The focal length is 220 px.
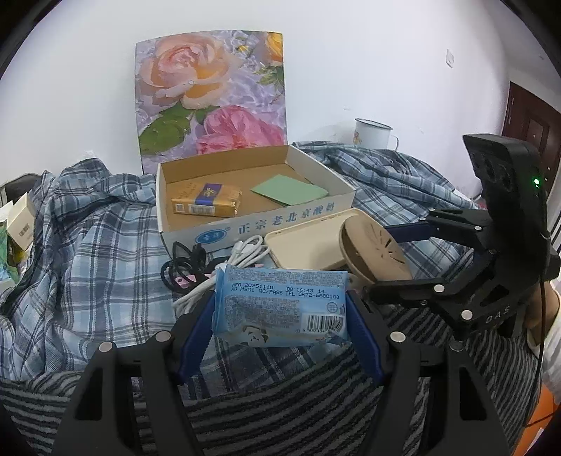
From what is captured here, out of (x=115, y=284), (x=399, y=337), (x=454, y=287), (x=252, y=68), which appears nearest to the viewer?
(x=399, y=337)

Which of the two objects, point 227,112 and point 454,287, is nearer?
point 454,287

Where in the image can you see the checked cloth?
(88,263)

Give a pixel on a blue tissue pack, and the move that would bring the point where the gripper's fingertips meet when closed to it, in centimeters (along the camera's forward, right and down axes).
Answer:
(281, 302), offset (-3.0, 0.1, -0.3)

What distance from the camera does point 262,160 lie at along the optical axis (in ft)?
1.218

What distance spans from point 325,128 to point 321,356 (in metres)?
0.561

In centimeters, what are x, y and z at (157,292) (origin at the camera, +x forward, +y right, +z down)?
(17.6, -11.6, 5.3)

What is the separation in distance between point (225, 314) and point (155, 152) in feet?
1.161

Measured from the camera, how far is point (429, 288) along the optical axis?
0.109 meters

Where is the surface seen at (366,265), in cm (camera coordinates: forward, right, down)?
(13.7, 5.8, 1.9)

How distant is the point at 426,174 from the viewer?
423mm

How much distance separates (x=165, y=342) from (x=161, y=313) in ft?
0.367

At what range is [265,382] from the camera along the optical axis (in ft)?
0.412

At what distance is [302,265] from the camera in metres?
0.212

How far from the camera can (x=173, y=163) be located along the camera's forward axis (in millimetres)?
295

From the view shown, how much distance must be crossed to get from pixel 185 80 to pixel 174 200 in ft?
0.791

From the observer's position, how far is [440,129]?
758mm

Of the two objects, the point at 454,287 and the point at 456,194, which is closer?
the point at 454,287

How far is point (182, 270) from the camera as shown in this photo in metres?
0.179
